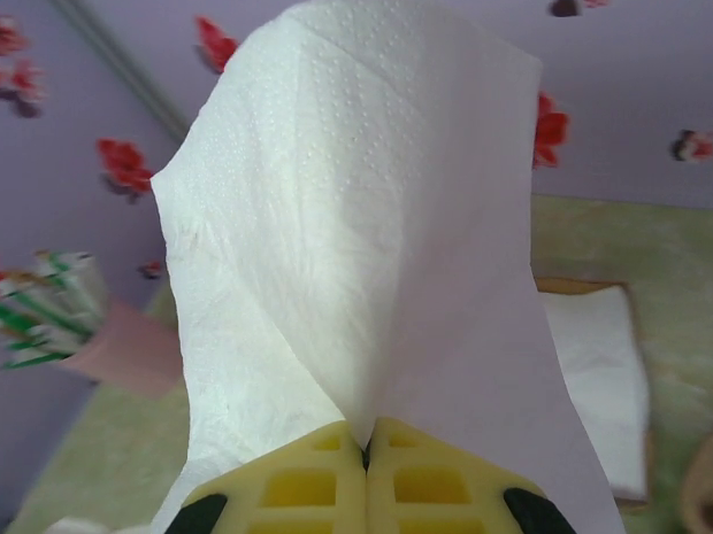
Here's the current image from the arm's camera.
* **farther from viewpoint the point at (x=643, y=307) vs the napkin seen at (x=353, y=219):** point at (x=643, y=307)
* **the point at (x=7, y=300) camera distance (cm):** 51.9
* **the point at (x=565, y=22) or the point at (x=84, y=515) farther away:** point at (x=84, y=515)
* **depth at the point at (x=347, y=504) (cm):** 6.0
